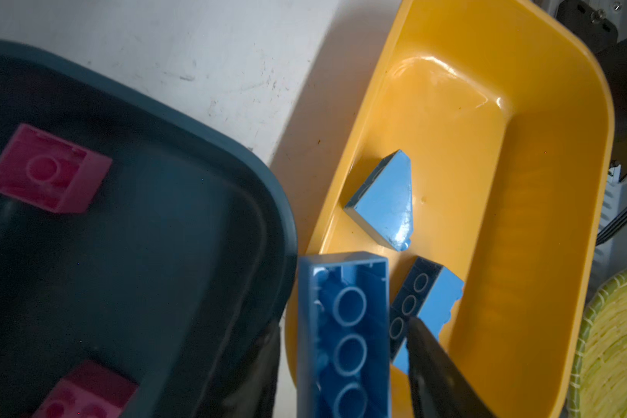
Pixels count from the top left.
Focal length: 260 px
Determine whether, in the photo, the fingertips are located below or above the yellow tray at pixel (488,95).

Below

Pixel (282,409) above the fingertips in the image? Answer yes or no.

No

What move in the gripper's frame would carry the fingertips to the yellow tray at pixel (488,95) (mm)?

Right: 127mm / up: 51mm / forward: 167mm

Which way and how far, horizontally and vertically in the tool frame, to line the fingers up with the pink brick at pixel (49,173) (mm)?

Left: 144mm / up: 34mm

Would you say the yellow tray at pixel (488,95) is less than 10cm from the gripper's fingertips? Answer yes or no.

No

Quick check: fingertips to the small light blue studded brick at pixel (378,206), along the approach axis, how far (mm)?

About 74mm

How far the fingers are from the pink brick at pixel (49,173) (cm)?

About 15.8cm

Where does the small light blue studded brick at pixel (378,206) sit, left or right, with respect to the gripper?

Right

